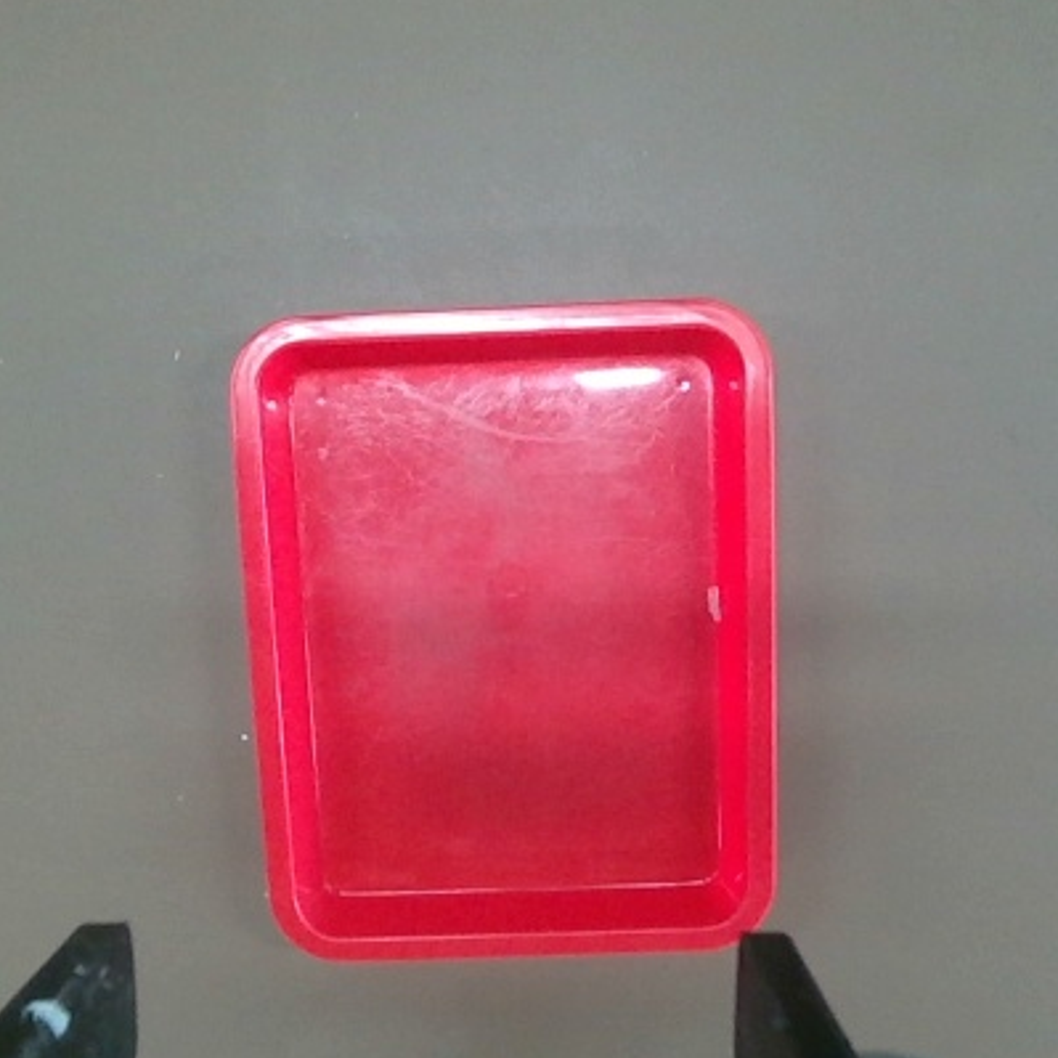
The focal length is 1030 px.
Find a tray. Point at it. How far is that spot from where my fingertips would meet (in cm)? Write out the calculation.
Where the fingertips would meet: at (445, 953), depth: about 16.4 cm
Tray: at (507, 629), depth: about 54.5 cm
Forward = object depth - fingertip depth = 54.5 - 16.4 = 38.1 cm
Right of the fingertips: about 0.8 cm
Down from the fingertips: about -3.3 cm
Distance = sqrt(forward^2 + right^2 + down^2) = sqrt(38.1^2 + 0.8^2 + (-3.3)^2) = 38.3 cm
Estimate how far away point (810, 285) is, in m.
0.518
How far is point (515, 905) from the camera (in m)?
0.557
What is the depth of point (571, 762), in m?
0.554
